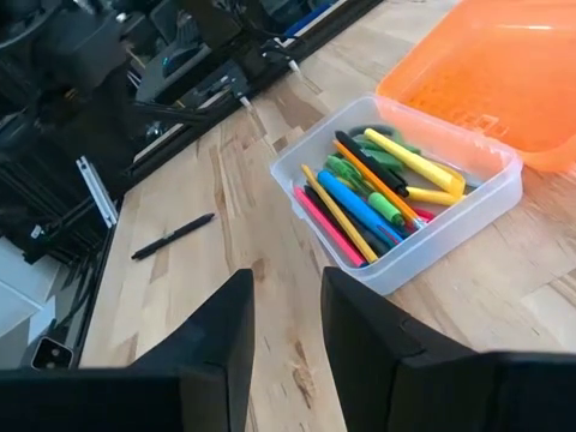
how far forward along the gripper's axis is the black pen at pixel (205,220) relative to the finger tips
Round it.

About 15 in.

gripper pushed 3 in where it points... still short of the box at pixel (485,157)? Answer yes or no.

Yes.

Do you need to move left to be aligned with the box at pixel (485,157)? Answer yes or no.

No.

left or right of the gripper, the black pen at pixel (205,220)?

Left.

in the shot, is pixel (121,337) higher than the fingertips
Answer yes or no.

No.

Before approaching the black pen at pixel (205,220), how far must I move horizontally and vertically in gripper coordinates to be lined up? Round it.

3 in to the left, 5 in down.

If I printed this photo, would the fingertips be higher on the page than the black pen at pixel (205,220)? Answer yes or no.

No.

